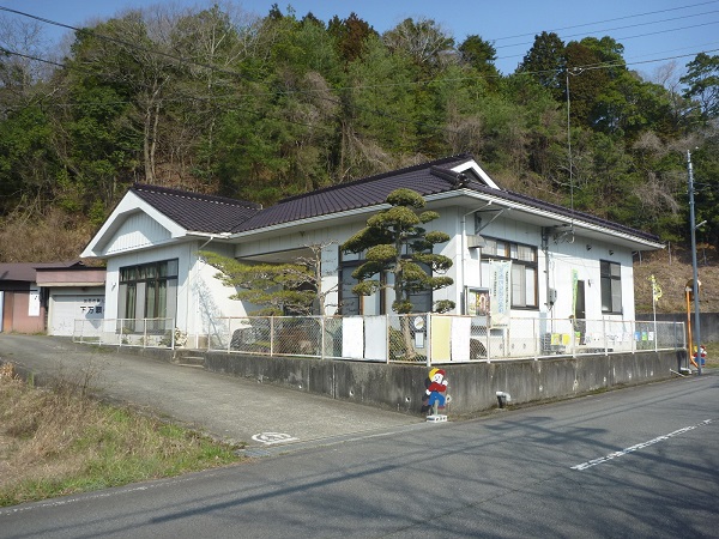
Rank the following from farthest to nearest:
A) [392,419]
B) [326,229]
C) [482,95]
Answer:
[482,95] > [326,229] > [392,419]

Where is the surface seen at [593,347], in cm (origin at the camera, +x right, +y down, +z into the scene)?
(548, 184, 1387)

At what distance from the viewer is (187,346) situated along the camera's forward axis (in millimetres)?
16500

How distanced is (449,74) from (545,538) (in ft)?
123

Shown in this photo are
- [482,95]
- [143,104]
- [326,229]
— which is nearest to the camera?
[326,229]

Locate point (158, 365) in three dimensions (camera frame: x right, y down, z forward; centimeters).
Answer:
(-497, 239, 1468)

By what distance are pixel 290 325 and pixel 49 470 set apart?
6.31m

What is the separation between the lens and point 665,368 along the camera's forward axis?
667 inches

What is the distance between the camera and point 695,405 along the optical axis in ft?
35.3

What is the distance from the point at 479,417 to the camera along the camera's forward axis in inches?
388

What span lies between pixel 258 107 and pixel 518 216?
20058mm

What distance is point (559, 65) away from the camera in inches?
1753

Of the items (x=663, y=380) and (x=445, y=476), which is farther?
(x=663, y=380)

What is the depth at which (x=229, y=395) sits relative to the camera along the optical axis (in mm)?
10844

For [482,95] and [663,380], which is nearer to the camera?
[663,380]

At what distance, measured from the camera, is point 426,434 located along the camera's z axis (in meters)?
8.28

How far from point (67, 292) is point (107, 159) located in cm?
1108

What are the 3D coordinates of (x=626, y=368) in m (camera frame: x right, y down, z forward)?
(6.70, 2.48, 14.91)

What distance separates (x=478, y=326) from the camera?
10906mm

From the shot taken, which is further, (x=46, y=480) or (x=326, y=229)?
(x=326, y=229)

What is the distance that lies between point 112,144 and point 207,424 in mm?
28765

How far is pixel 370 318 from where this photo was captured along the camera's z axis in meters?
10.5

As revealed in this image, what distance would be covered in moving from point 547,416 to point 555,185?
103 ft
